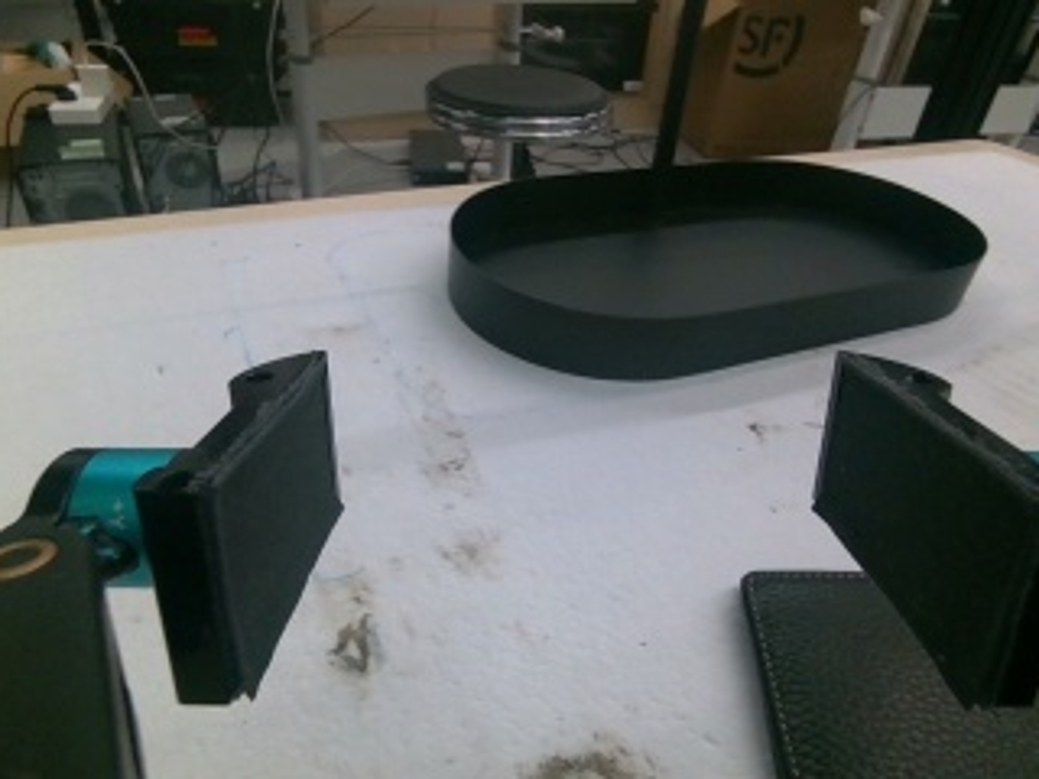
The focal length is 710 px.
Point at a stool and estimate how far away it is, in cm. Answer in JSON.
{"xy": [514, 105], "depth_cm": 111.4}
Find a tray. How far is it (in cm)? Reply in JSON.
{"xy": [670, 271], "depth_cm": 37.9}
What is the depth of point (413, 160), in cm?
225.9
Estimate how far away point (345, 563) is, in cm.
20.7
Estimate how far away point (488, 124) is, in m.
1.116
